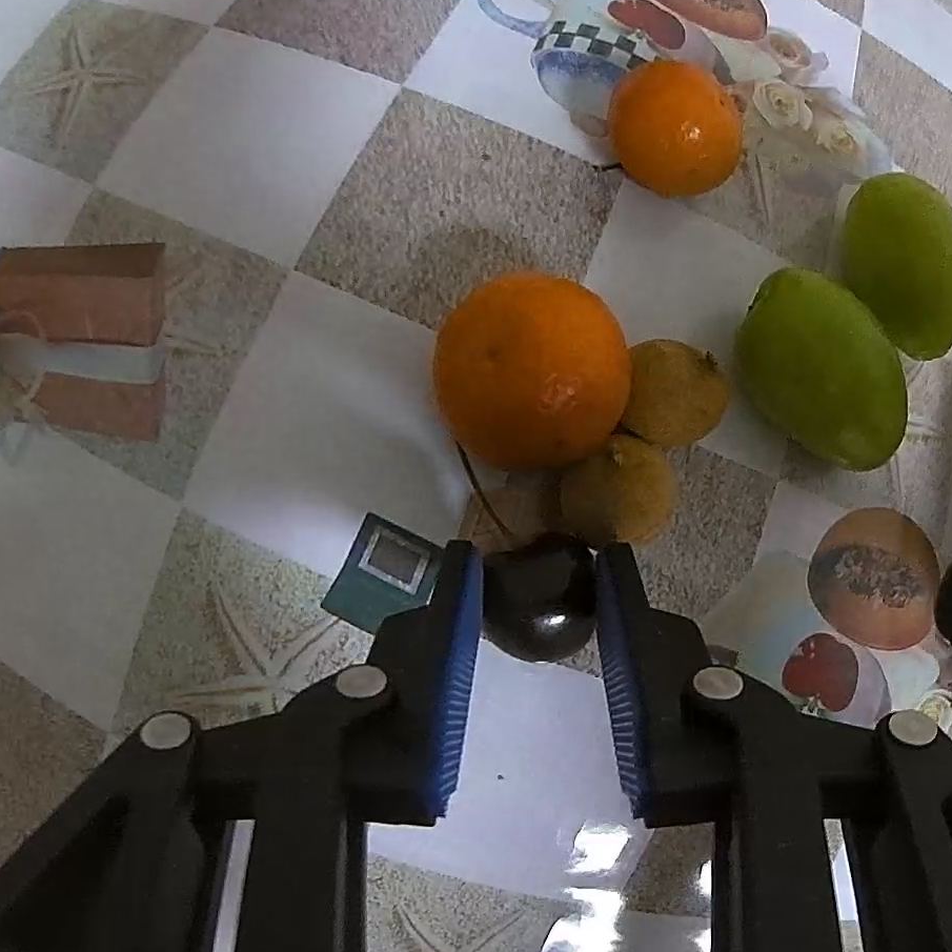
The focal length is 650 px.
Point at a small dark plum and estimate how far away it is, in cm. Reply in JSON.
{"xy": [541, 612], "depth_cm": 12.5}
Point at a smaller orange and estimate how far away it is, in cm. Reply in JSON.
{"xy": [674, 128], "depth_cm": 14.5}
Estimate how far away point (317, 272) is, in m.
0.15
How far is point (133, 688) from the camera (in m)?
0.12
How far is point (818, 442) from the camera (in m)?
0.14
